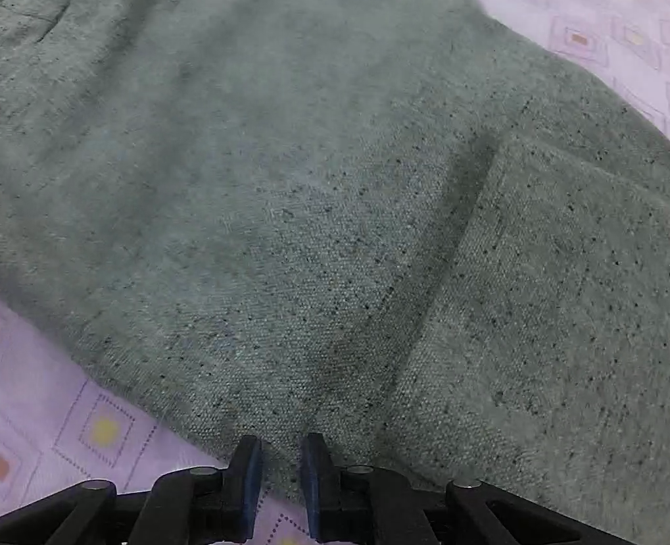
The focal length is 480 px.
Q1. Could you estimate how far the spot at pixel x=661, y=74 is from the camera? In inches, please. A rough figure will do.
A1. 8 inches

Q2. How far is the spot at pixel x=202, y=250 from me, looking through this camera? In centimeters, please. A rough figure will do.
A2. 17 centimeters

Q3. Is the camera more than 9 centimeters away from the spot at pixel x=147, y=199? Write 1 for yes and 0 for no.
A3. 1

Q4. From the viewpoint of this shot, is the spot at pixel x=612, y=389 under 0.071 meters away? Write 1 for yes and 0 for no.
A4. 0

